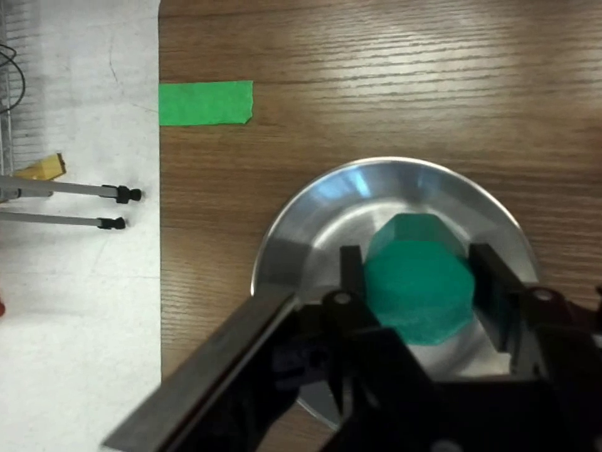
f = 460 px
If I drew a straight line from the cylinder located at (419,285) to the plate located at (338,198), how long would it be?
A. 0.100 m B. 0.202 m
A.
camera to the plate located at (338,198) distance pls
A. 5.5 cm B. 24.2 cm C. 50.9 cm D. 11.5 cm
B.
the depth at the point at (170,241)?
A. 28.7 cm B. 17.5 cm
A.
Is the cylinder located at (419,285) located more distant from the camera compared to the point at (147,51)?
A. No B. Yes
A.
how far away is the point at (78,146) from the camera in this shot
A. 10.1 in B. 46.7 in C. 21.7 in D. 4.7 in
B.
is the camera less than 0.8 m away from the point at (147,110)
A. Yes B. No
B.
